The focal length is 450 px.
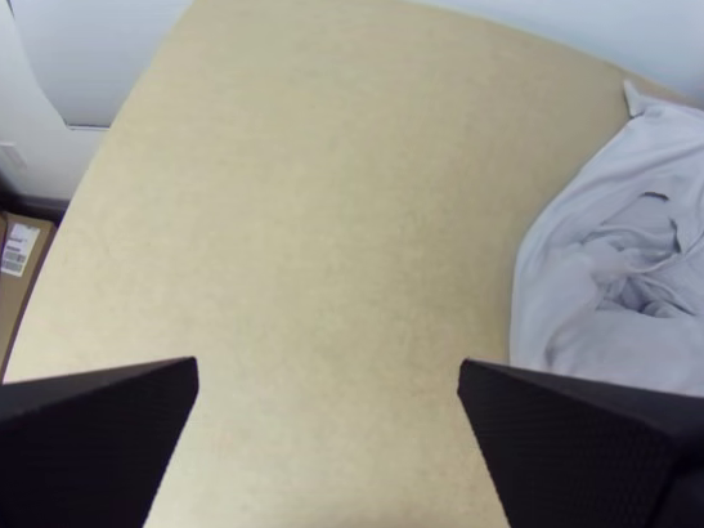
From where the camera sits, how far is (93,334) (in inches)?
11.44

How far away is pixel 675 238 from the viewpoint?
39.7 centimetres

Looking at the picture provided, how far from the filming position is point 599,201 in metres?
0.39

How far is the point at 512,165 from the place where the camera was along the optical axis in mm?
407

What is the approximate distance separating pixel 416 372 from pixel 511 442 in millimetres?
231

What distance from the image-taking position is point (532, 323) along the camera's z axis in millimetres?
333

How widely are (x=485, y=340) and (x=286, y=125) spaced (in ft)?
0.84

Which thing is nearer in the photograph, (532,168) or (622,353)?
(622,353)

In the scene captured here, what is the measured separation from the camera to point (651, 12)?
0.45 meters

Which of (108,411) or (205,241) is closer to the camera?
(108,411)

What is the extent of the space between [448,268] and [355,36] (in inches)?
11.82

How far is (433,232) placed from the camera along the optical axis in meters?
0.36

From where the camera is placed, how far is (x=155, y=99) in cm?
39.7

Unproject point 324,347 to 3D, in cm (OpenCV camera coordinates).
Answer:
(-1.9, 5.9, 31.1)

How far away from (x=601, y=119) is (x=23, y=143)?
123.7cm

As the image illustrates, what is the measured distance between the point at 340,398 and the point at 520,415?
0.23 m

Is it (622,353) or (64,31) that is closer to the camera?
(622,353)

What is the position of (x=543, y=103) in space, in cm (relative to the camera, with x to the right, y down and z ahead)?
(22.5, -18.4, 45.9)

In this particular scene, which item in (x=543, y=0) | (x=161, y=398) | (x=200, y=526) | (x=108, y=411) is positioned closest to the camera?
(x=108, y=411)

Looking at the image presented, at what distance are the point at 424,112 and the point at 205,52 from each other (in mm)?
248

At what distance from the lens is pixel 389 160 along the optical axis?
391 millimetres

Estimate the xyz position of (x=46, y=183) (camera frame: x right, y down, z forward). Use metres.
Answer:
(-0.886, -0.233, 1.062)

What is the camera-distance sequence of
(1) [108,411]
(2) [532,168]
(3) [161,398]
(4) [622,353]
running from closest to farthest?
(1) [108,411] → (3) [161,398] → (4) [622,353] → (2) [532,168]
